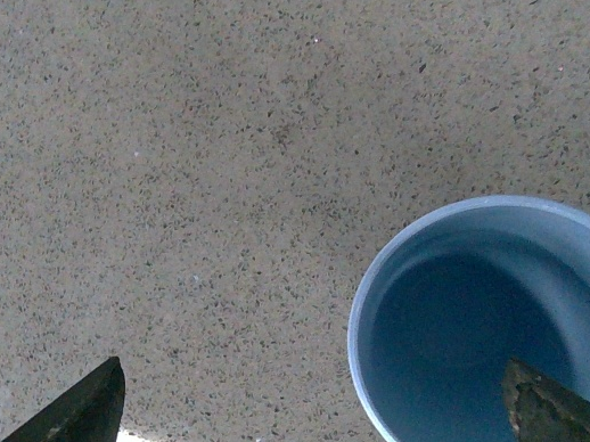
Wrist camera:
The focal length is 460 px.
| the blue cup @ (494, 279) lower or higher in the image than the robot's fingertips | higher |
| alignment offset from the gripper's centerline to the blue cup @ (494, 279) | right 0.094 m and down 0.032 m |
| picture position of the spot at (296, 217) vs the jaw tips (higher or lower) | higher |
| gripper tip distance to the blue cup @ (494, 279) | 0.138 m |
